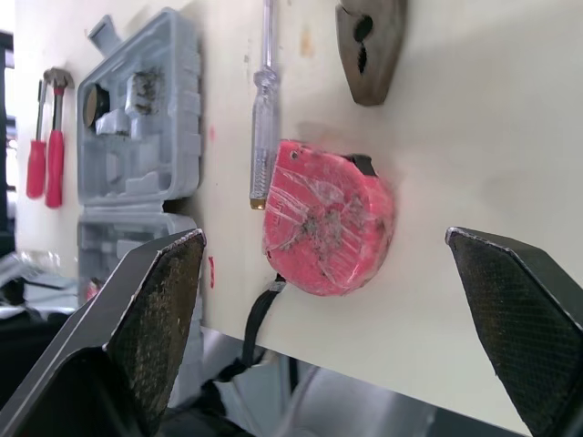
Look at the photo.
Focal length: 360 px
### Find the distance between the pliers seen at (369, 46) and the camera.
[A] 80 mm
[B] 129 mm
[B]

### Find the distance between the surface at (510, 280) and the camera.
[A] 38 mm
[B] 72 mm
[B]

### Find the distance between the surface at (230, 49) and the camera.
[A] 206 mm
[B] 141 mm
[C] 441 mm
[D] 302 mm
[A]

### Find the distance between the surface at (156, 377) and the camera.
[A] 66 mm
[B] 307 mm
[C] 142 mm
[A]

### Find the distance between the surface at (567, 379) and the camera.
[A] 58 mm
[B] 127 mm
[A]

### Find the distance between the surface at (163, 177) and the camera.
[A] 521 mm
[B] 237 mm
[B]

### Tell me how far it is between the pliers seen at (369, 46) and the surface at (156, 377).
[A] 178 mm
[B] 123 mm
[B]

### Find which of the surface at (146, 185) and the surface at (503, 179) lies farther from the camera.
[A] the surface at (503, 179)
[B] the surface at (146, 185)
[B]

